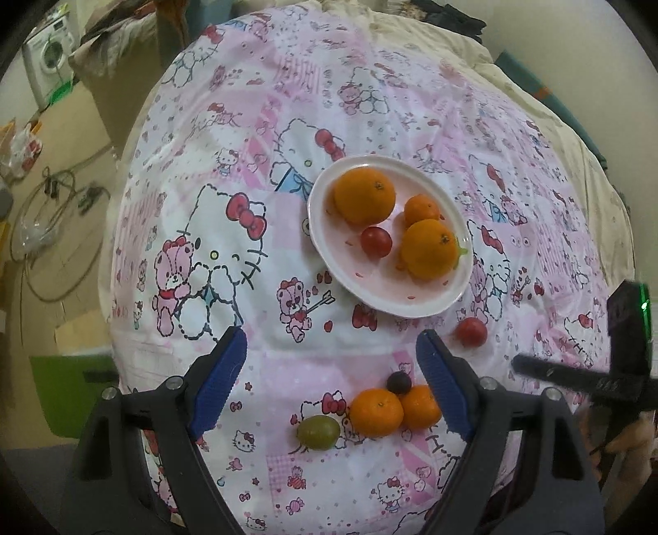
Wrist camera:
What's the depth to the green grape at [319, 431] in centimeters? Leave out the unit.
15.7
What's the depth to the white oval plate at [329, 264] in centimeters? Leave out the unit.
21.8
What's the depth to the dark grape at [398, 382] in centimeters? Leave out the unit.
20.2
What's the depth to pixel [524, 322] in centimeters? Leave out the unit.
28.0
What's the depth to pixel [459, 336] in centimeters? Leave out the unit.
24.1
What's the depth to pixel [281, 203] in centimeters? Leave out the unit.
23.6
quick q: pixel [189, 80] under 60 cm from the cam? Return a boolean.
True
